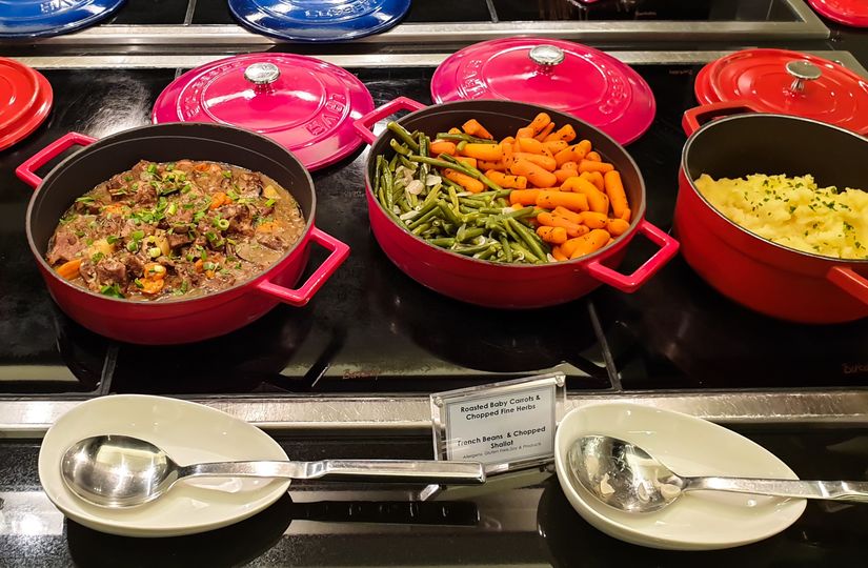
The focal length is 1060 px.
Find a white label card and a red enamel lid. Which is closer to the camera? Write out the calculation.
White label card: at (500, 422), depth ≈ 83.7 cm
Red enamel lid: at (551, 82), depth ≈ 124.6 cm
Depths: 83.7 < 124.6
Closer to the camera: white label card
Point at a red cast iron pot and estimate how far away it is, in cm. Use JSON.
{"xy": [180, 309], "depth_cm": 87.1}
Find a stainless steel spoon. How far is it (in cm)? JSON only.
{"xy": [158, 470], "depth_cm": 81.2}
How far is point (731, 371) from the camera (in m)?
0.96
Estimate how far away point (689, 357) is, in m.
0.97
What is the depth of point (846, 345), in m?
0.99
